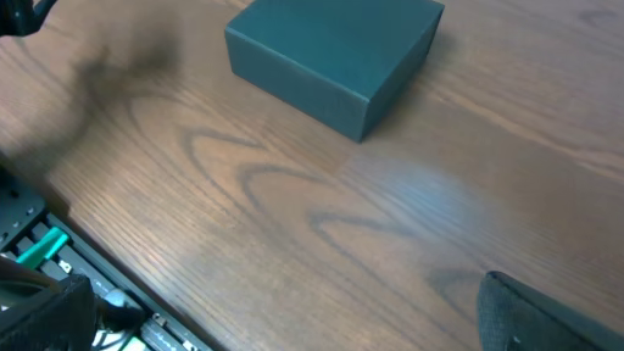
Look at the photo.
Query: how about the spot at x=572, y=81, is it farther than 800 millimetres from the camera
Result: no
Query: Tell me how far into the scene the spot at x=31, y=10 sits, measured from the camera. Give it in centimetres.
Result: 34.6 centimetres
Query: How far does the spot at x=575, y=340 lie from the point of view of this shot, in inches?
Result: 2.7 inches
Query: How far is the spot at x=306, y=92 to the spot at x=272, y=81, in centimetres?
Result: 5.5 centimetres
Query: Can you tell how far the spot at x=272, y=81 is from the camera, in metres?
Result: 0.487 metres
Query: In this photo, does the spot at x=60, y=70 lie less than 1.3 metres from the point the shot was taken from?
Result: yes
